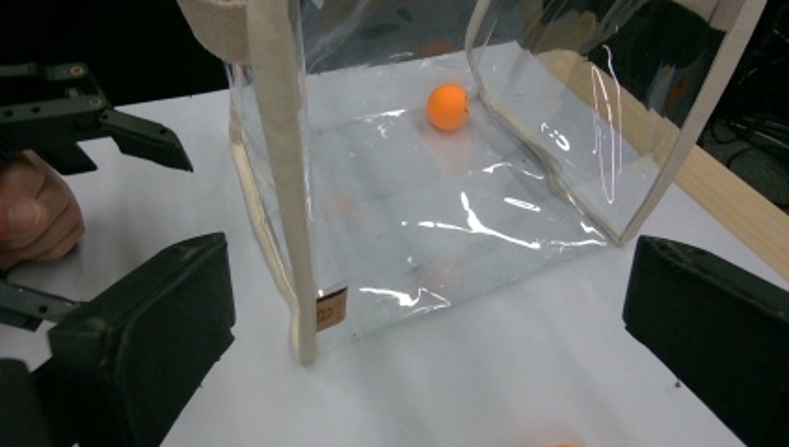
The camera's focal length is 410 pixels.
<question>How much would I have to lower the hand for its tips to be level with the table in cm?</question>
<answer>14.3 cm</answer>
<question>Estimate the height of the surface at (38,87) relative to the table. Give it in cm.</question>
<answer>11.6 cm</answer>
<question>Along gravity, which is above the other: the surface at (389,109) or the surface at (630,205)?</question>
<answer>the surface at (630,205)</answer>
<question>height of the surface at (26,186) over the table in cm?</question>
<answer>8.4 cm</answer>
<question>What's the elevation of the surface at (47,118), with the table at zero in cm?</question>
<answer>11.3 cm</answer>
